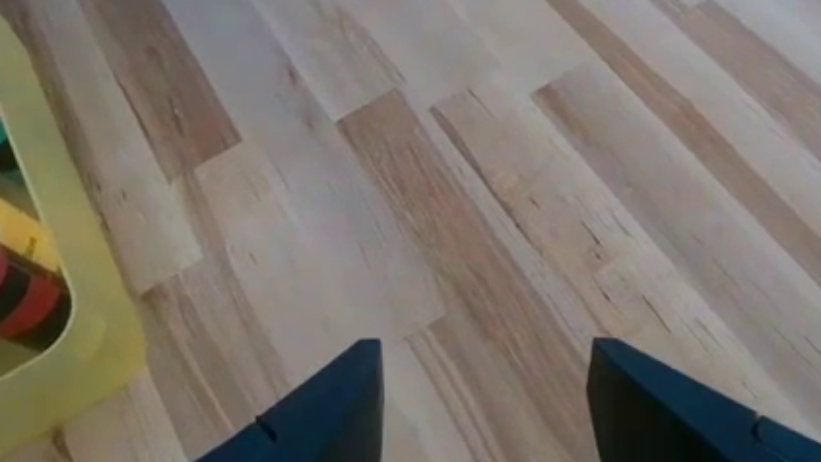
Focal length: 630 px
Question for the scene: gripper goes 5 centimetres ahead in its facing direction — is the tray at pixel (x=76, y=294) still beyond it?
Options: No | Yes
Yes
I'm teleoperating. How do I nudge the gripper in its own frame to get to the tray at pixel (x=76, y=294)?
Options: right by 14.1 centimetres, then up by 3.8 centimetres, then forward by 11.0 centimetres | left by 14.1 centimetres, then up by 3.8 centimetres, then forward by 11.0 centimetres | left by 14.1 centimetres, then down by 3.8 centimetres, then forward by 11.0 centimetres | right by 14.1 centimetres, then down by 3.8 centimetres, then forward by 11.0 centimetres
left by 14.1 centimetres, then down by 3.8 centimetres, then forward by 11.0 centimetres
